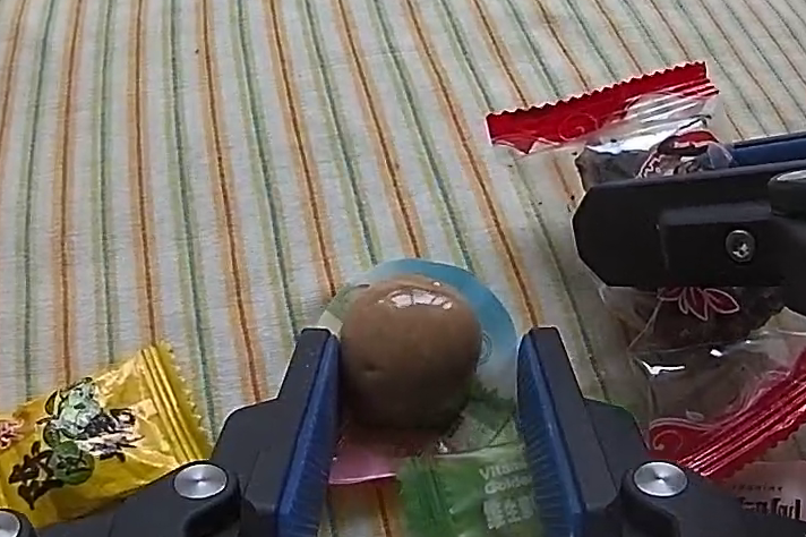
Operator: Suppose the photo fades out column by column, beginning on the right. Is the yellow wrapper gone before the middle of the picture?
Robot: no
Operator: Would the yellow wrapper be cut away before the middle if you cropped the photo bit by bit from its right side?
Robot: no
